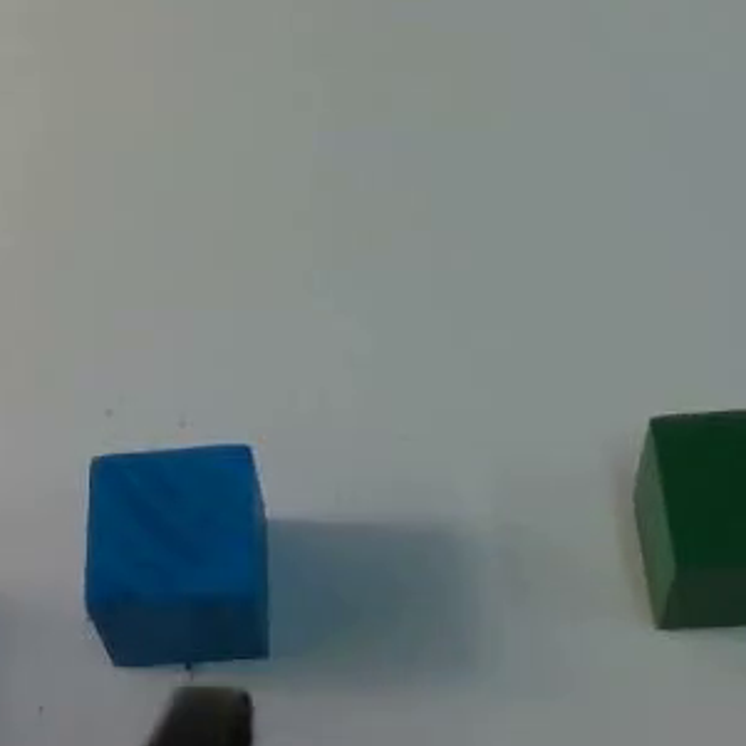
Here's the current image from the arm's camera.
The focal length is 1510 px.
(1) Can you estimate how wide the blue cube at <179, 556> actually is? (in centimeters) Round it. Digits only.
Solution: 5
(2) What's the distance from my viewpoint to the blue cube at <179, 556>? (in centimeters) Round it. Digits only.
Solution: 43
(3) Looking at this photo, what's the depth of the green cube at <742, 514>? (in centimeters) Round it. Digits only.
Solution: 43
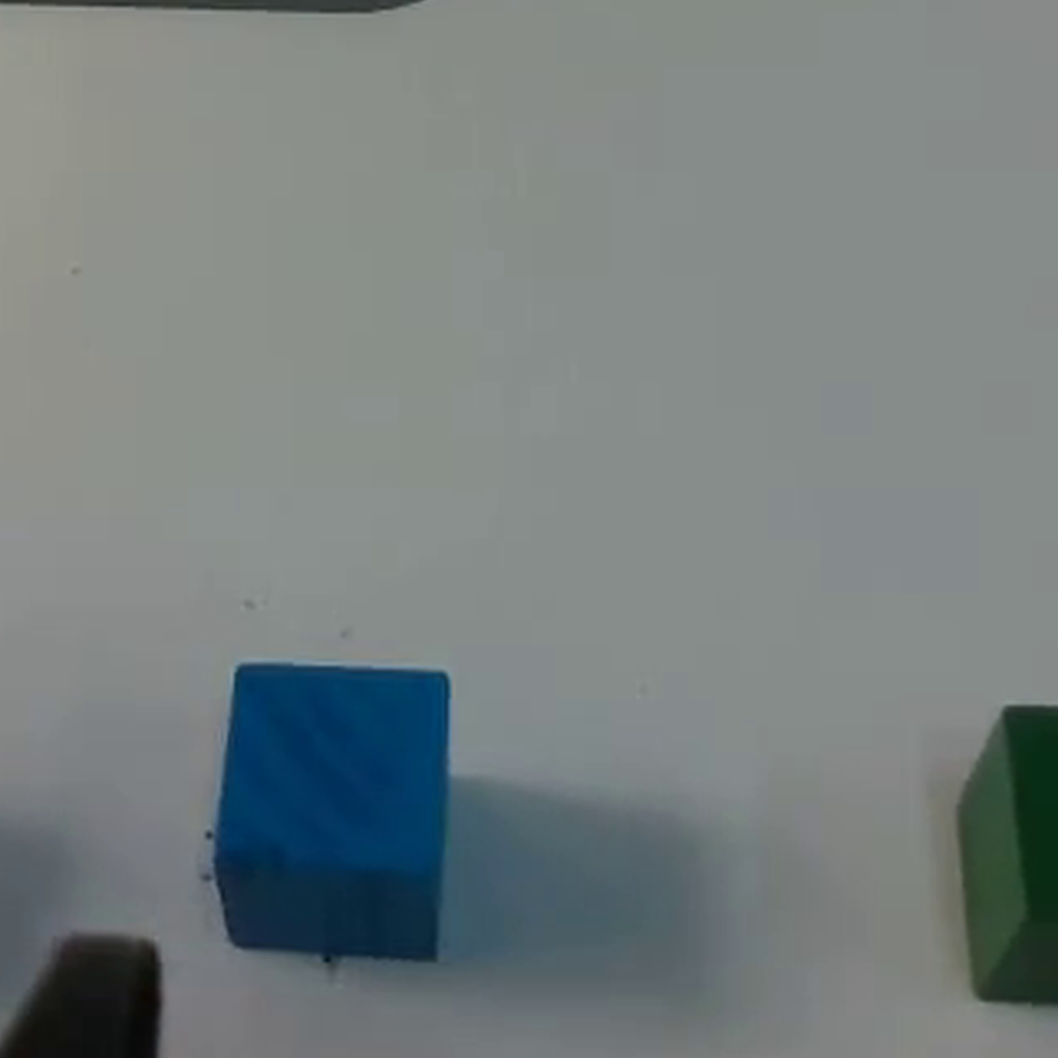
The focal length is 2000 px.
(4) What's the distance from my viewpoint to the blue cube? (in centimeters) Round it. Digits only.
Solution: 43
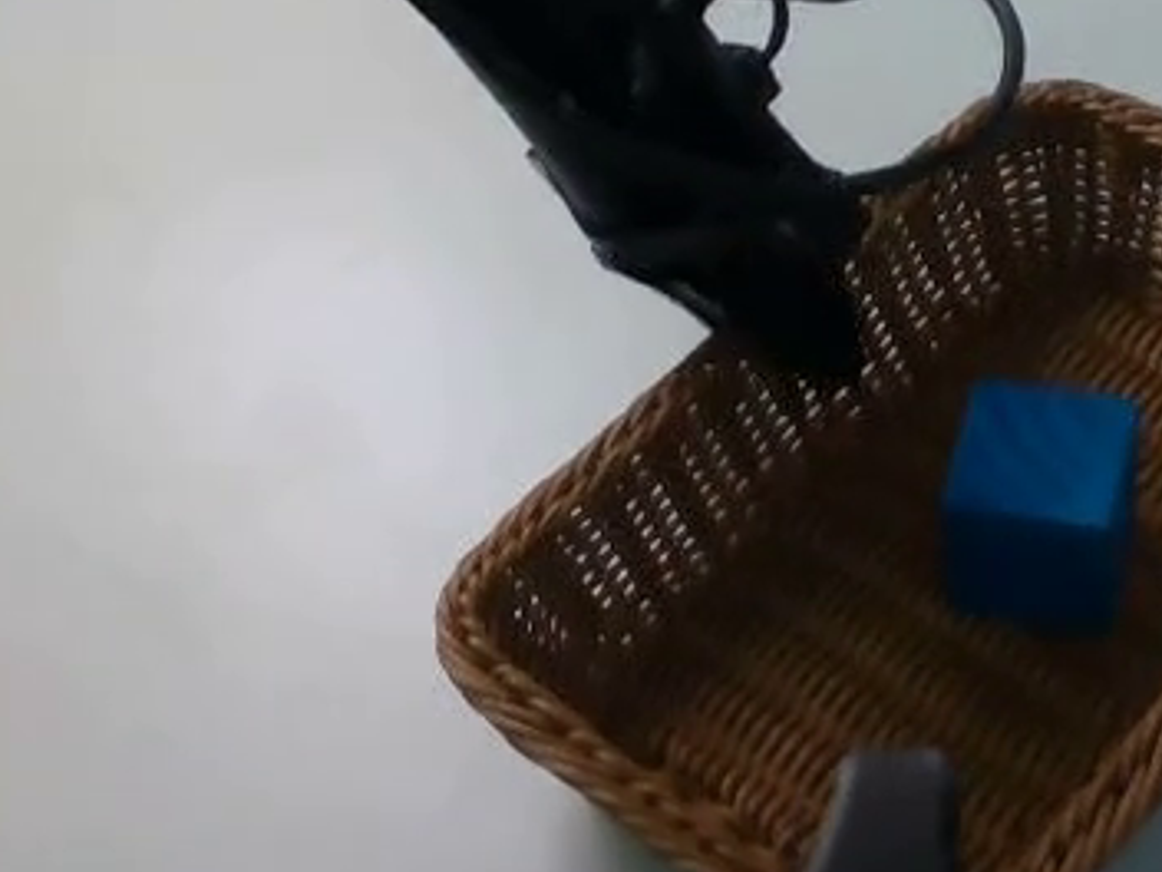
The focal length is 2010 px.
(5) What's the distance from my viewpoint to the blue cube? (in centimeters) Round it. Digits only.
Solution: 56
